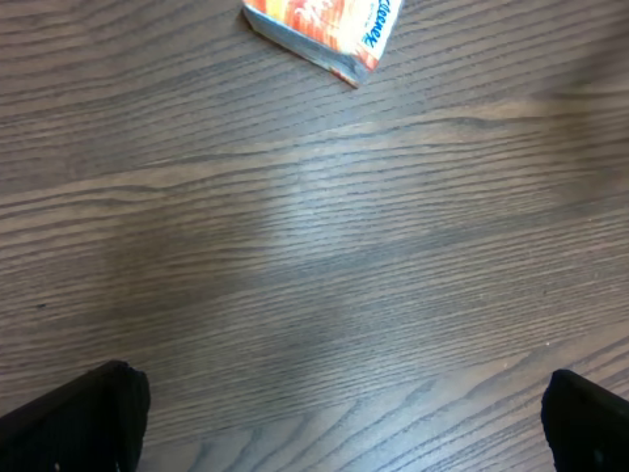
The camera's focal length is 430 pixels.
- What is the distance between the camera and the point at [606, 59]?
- I'd estimate 26.3 centimeters.
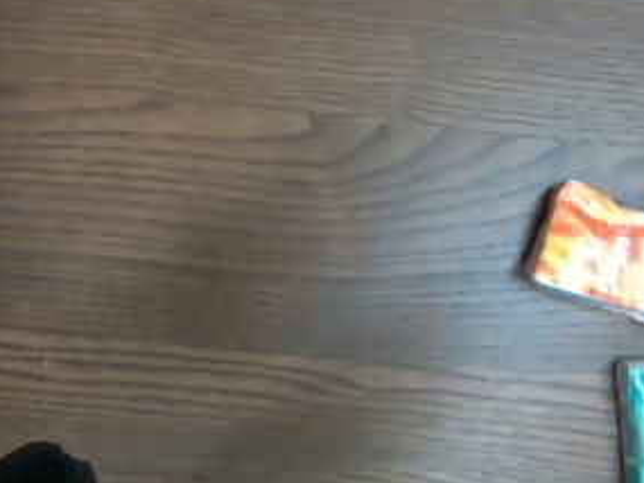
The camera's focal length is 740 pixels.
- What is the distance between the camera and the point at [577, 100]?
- I'd estimate 37.0 centimeters.
